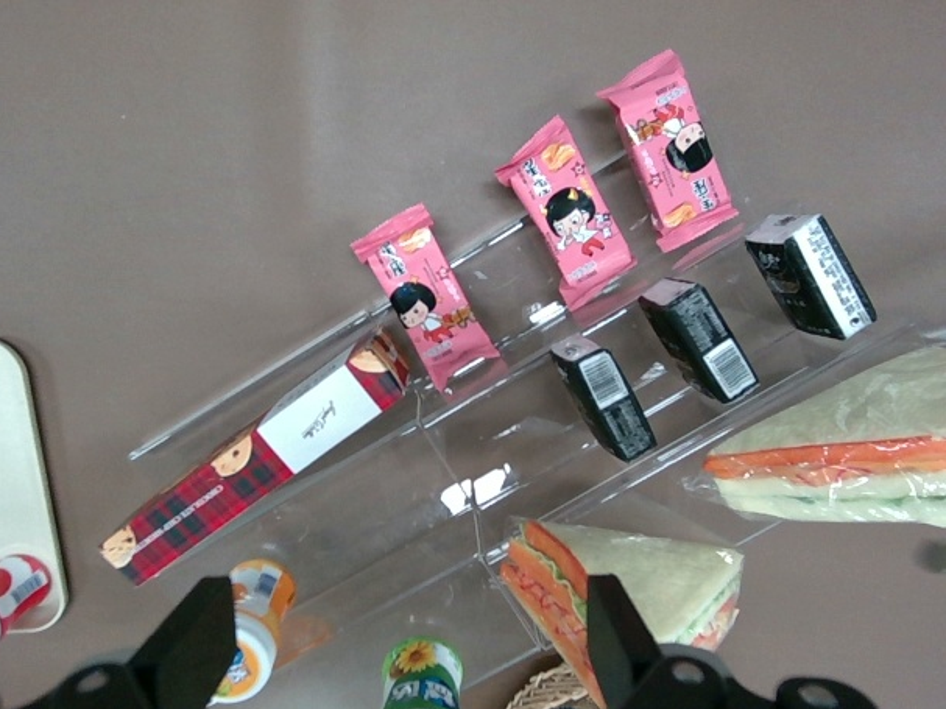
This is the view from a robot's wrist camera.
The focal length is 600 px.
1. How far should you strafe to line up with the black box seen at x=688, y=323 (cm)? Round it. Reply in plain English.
The left/right displacement of the black box seen at x=688, y=323 relative to the tool tip is 14cm right.
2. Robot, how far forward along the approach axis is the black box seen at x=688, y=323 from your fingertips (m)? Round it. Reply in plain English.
The forward distance from the fingertips along the tool axis to the black box seen at x=688, y=323 is 0.20m.
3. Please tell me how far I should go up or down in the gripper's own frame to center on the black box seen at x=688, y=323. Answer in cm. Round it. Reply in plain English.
In the gripper frame, the vertical correction needed to align with the black box seen at x=688, y=323 is 6cm up.
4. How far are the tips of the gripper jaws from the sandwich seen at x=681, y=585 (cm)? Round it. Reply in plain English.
The sandwich seen at x=681, y=585 is located 22cm from the end effector's fingertips.
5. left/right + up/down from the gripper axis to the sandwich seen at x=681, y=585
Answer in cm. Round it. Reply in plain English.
The alignment correction needed for the sandwich seen at x=681, y=585 in gripper coordinates is 13cm right and 8cm down.
